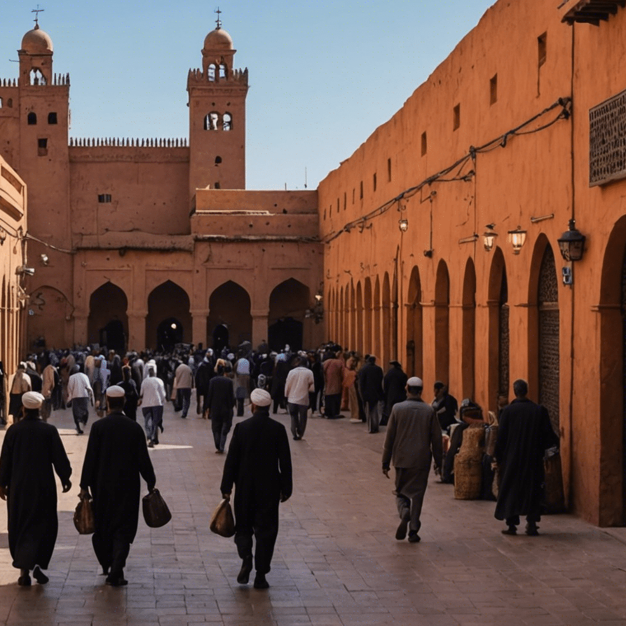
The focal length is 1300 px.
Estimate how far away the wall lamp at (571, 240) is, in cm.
1202.3
